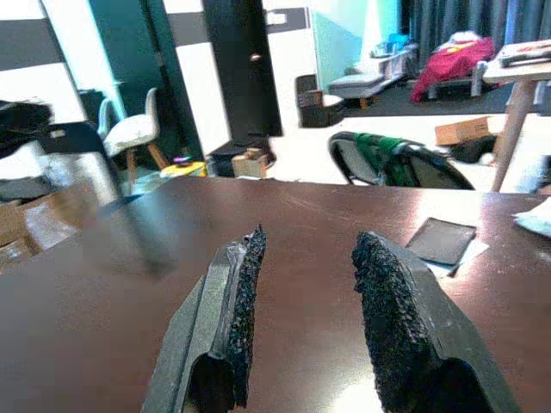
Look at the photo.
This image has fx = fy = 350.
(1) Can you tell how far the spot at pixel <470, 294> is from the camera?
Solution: 32 cm
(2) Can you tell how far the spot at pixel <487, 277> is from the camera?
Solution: 34 cm
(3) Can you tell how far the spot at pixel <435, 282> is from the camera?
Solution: 8 cm
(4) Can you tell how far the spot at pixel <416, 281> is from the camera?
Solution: 8 cm
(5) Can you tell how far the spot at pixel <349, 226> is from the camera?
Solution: 47 cm
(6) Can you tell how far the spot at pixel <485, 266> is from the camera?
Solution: 35 cm
